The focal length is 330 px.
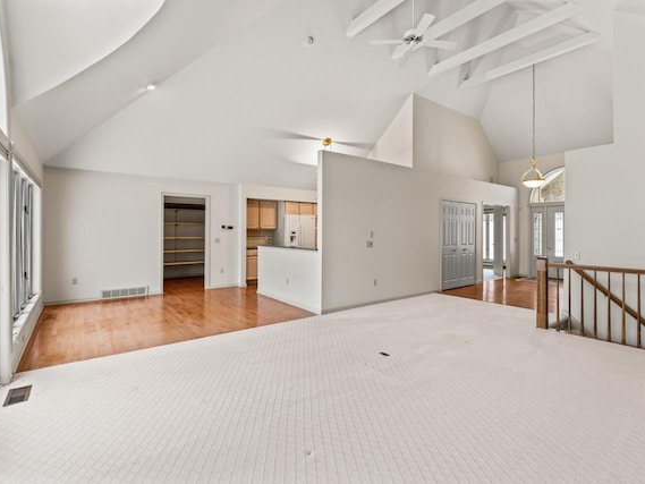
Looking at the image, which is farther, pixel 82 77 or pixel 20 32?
pixel 82 77

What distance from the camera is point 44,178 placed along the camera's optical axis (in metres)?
5.56

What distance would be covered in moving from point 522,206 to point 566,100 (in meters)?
2.90

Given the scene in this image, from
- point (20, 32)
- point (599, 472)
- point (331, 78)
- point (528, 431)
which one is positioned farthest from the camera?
point (331, 78)

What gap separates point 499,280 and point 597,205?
4509 millimetres

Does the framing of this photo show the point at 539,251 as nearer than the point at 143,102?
No

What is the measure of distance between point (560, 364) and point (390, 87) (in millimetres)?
5343

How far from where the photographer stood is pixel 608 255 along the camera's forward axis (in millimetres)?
4207

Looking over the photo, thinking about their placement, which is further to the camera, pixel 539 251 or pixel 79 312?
pixel 539 251

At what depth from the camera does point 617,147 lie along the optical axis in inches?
161

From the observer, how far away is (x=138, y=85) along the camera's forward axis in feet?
13.7

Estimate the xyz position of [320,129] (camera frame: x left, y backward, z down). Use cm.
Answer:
(4, -666, -225)

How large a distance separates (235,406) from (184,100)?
4496 millimetres

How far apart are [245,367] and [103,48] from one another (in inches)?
120

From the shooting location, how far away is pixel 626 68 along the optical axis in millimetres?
4026

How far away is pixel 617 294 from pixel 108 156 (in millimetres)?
7823

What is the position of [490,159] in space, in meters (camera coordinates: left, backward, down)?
(-4.63, -9.09, -2.28)

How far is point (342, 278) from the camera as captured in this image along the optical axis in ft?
17.6

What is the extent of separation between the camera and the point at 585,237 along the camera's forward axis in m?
4.41

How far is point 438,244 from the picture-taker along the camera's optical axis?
697 centimetres

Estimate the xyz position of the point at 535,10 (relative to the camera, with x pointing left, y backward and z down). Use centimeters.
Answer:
(-369, -569, -401)

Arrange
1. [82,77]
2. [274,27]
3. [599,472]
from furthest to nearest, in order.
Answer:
[274,27] > [82,77] > [599,472]

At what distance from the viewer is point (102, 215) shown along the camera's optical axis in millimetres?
6101
